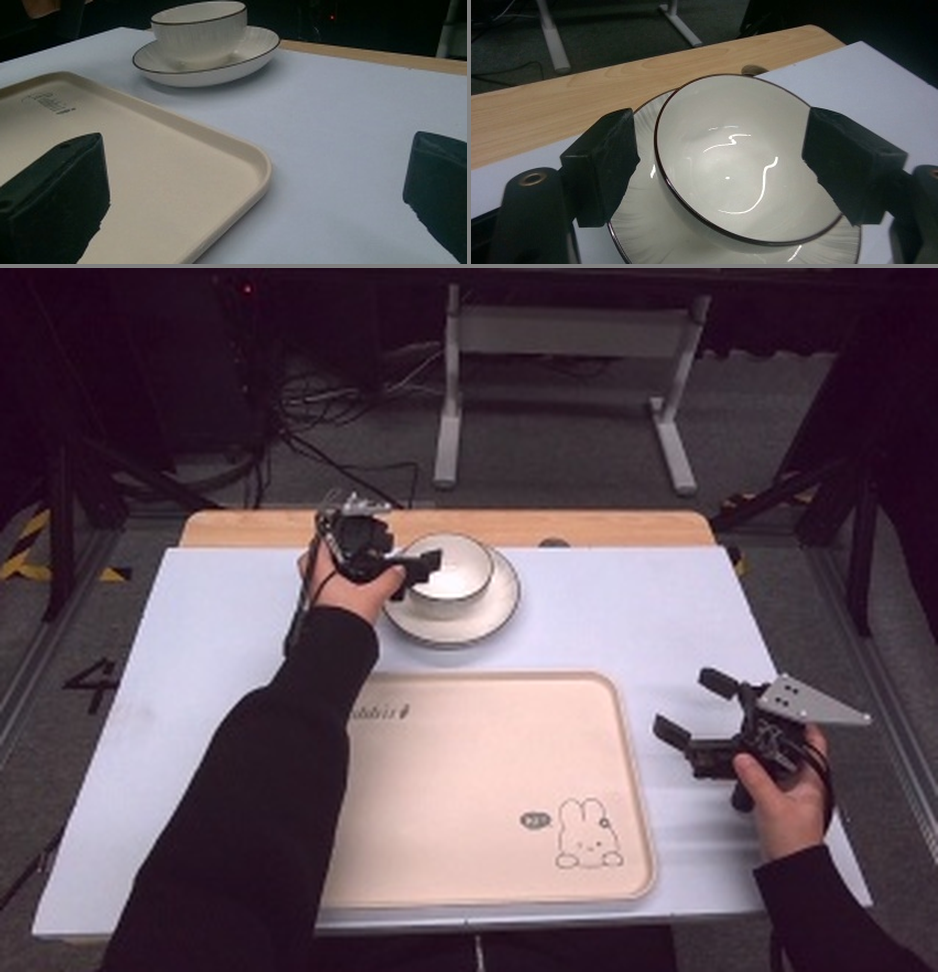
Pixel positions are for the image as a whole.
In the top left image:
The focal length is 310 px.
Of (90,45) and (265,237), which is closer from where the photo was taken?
(265,237)

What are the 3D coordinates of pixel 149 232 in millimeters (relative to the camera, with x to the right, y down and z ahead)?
(-49, 58, 180)

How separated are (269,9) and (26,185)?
1.79 m

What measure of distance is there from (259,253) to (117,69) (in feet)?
1.17

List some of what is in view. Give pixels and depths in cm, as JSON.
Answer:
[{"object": "bowl", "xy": [200, 30], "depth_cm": 32.0}]

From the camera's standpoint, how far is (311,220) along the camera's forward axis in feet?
0.59

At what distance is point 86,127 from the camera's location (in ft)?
0.96

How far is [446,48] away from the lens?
4.589ft

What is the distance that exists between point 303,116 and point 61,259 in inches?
9.21

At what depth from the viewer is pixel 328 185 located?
0.20 metres

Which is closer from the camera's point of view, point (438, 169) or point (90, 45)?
point (438, 169)

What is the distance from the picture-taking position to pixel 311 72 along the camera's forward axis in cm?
35.6

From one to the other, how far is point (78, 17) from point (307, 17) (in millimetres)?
1588

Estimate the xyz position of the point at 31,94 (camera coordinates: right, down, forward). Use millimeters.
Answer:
(-251, -46, 378)

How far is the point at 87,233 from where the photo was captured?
0.08m

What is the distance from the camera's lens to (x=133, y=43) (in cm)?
53.6

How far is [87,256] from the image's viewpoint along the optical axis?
0.17 m

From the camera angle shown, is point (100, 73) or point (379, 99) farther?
point (100, 73)
